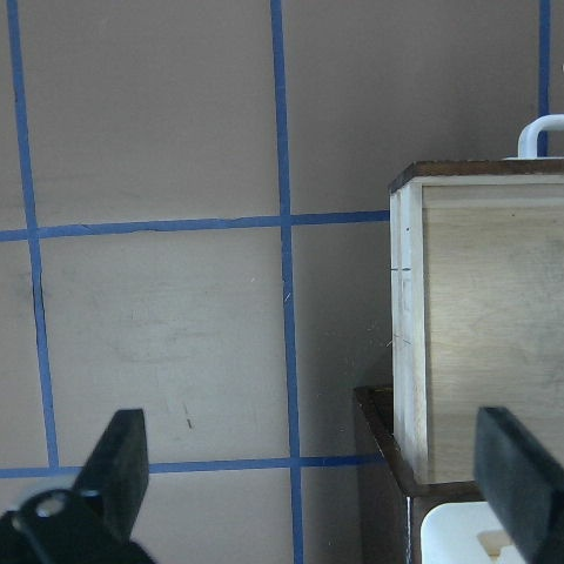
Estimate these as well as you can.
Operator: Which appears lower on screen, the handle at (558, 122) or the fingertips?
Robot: the fingertips
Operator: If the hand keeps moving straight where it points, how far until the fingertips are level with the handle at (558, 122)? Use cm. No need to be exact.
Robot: around 23 cm
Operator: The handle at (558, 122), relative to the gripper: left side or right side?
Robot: right
